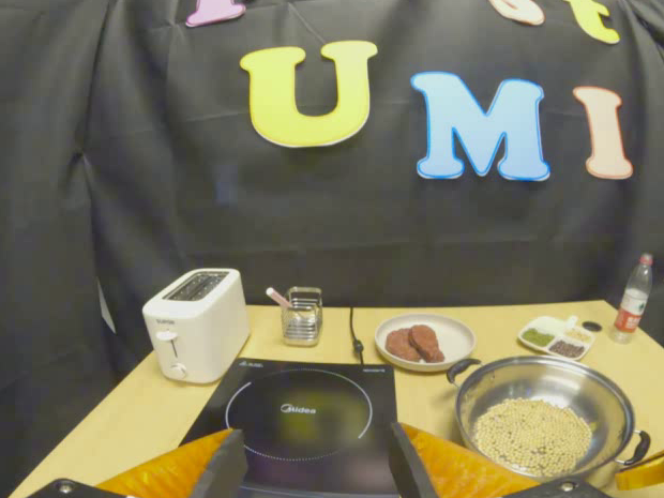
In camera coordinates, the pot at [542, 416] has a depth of 38.5cm.
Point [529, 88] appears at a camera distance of 73.9cm.
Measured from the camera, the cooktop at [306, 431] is 38.8cm away.
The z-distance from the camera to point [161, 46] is 74.4cm.
